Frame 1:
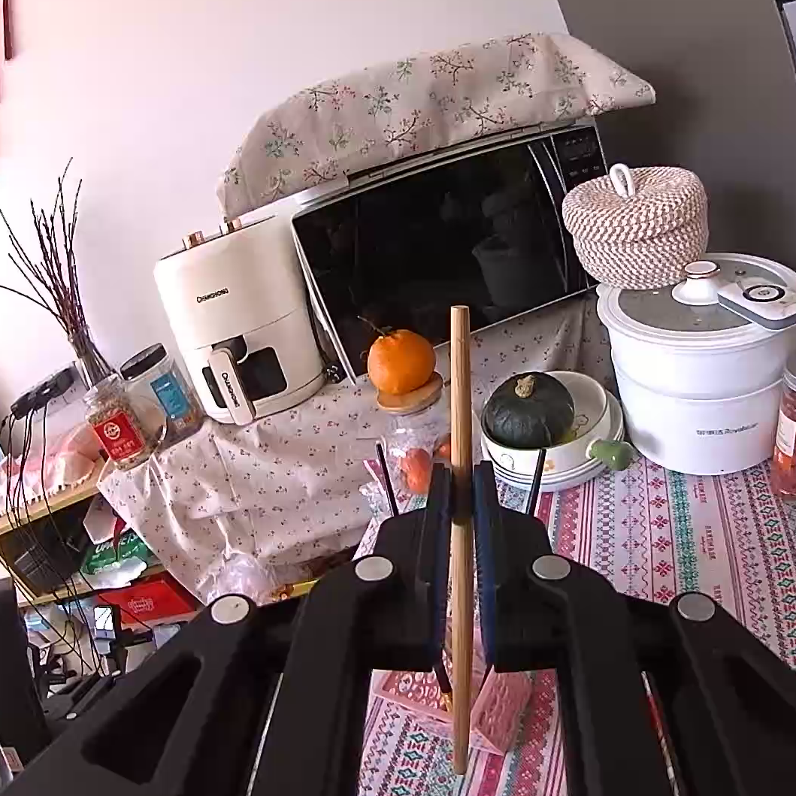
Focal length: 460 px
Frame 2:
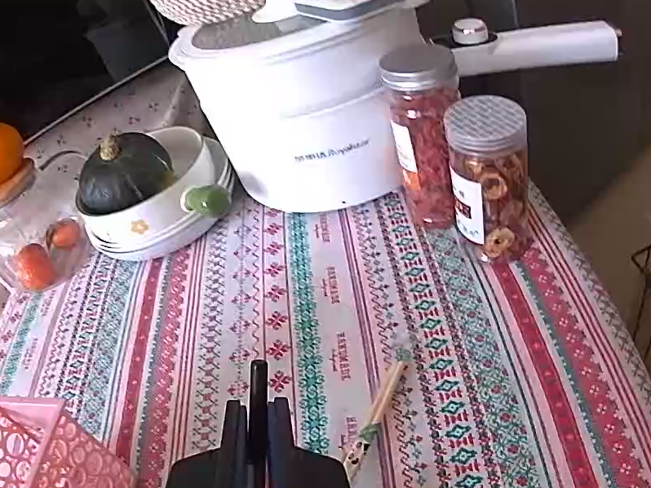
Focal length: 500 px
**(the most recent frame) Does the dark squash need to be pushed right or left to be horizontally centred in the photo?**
Right

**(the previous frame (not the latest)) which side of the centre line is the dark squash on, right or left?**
Right

